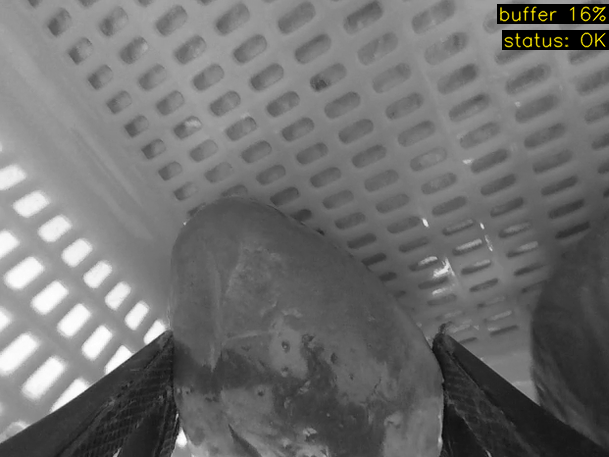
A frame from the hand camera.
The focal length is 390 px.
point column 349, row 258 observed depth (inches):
3.6
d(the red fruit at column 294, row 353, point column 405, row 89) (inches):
2.6
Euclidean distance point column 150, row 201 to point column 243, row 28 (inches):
2.3
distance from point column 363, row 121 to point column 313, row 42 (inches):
0.9
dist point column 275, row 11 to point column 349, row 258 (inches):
2.3
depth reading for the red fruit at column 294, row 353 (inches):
3.0
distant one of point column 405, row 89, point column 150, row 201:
point column 150, row 201
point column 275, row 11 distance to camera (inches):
3.4
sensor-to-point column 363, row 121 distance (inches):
3.8
